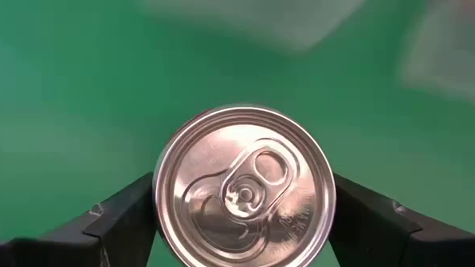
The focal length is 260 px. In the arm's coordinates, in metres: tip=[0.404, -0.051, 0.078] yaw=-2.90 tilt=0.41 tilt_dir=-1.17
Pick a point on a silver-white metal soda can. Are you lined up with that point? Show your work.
Silver-white metal soda can: at (244, 194)
Going straight down, the gripper lands at: (243, 186)
Error right in the picture ~ -0.002 m
Error up in the picture ~ 0.001 m
Picture right, in the arm's axes = (cos(yaw), sin(yaw)) = (cos(-2.90), sin(-2.90)) = (-0.971, -0.239)
Picture up, in the arm's axes = (-sin(yaw), cos(yaw)) = (0.239, -0.971)
Move = error right * picture right + error up * picture up = -0.002 * (-0.971, -0.239) + 0.001 * (0.239, -0.971) = (0.002, 0.000) m
Goal = tip + move = (0.404, -0.051) + (0.002, 0.000) = (0.406, -0.051) m
Distance to move = sqrt(0.002**2 + 0.000**2) = 0.002 m
Lined up (within 0.02 m)? 0.002 < 0.02, so yes
